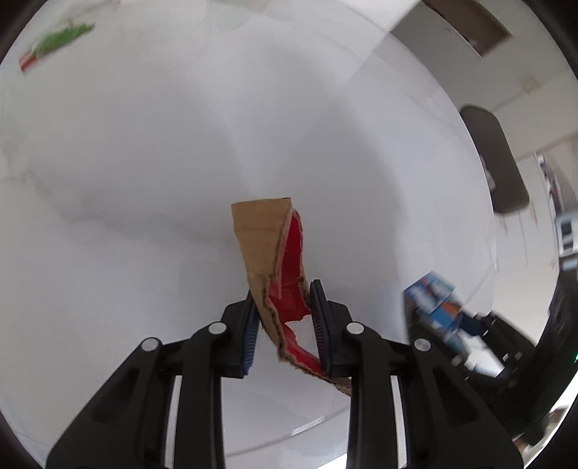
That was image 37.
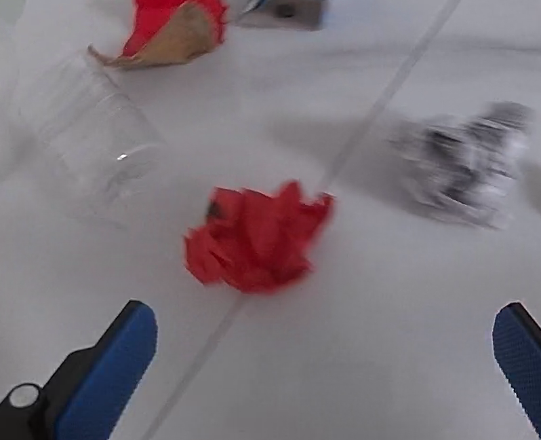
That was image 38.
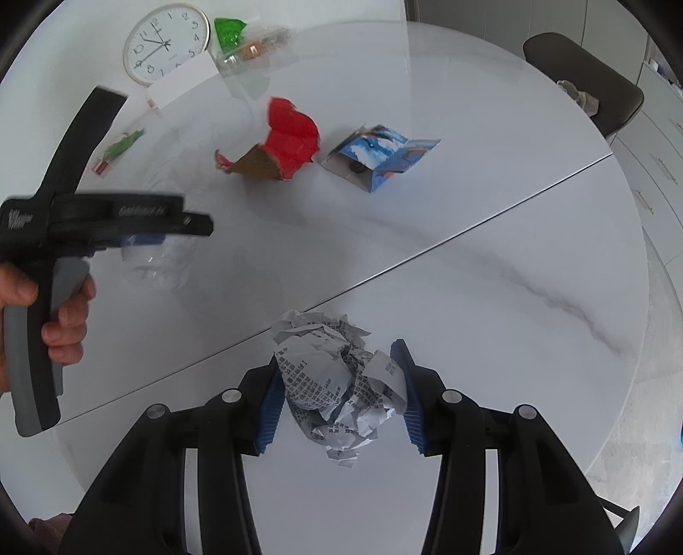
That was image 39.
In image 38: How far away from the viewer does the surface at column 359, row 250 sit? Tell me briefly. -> 204 mm or so.
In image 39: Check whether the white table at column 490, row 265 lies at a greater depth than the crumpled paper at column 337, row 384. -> yes
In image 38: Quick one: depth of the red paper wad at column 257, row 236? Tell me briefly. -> I'd estimate 169 mm.
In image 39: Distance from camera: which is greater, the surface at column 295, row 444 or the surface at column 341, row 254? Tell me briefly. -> I think the surface at column 341, row 254.
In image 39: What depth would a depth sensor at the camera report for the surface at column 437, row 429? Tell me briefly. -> I'd say 65 mm.
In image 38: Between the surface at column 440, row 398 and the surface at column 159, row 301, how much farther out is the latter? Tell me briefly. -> My estimate is 42 mm.
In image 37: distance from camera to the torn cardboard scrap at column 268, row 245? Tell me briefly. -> The camera is 92 mm from the torn cardboard scrap at column 268, row 245.
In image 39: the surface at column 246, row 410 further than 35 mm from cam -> yes
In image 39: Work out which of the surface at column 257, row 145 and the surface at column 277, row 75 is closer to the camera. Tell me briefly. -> It's the surface at column 257, row 145.
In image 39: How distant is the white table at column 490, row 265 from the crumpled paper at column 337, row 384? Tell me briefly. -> Just about 142 mm.
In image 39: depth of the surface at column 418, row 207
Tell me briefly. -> I'd say 194 mm.
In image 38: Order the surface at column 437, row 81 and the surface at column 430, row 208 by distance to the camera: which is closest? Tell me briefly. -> I'd say the surface at column 430, row 208.
